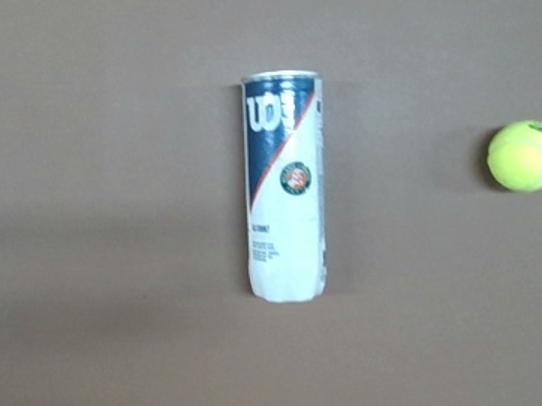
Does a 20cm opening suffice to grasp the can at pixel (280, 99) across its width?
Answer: yep
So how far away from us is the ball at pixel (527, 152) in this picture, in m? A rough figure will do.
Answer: 0.53m
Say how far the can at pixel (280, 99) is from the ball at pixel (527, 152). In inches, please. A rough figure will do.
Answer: 9in
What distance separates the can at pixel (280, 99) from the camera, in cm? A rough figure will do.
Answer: 50cm
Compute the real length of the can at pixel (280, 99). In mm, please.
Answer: 207mm
